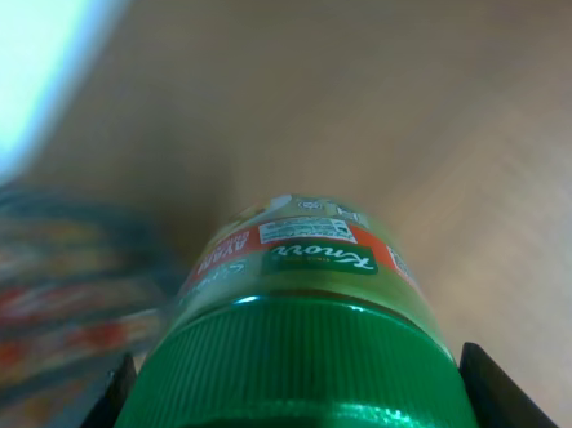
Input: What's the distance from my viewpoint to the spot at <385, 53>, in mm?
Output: Approx. 339 millimeters.
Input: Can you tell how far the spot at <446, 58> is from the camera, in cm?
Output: Approx. 31.9 centimeters.
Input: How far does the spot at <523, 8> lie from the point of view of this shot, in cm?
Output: Approx. 29.5 centimeters.
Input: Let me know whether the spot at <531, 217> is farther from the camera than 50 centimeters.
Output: No.
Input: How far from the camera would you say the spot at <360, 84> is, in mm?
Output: Approx. 348 millimeters.
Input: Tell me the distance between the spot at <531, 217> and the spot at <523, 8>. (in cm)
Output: Approx. 15.3 centimeters.
